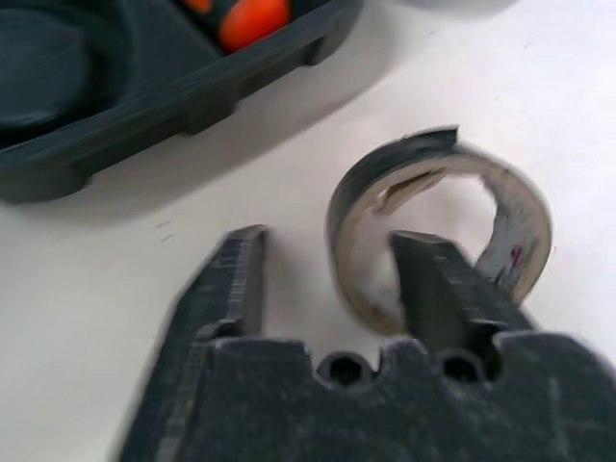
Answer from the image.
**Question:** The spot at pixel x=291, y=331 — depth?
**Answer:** 4.0 inches

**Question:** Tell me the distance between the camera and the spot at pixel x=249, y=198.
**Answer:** 4.4 inches

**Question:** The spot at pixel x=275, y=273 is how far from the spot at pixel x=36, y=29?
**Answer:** 3.4 inches

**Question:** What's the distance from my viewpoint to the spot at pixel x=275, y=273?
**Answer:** 4.1 inches

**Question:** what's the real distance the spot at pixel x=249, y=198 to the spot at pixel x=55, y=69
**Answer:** 2.3 inches

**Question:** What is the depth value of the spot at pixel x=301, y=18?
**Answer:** 4.2 inches

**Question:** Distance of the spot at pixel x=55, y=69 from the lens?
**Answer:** 3.6 inches

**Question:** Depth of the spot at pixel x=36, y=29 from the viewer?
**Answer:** 3.7 inches

